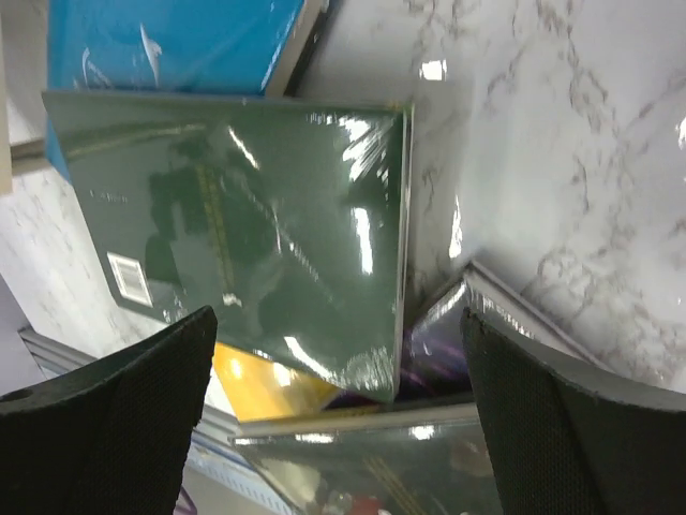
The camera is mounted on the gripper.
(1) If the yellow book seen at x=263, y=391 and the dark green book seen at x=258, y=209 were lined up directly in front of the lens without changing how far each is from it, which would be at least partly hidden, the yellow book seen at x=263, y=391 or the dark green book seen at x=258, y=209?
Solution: the yellow book
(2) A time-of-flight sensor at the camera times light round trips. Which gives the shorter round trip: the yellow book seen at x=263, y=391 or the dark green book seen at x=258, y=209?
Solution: the dark green book
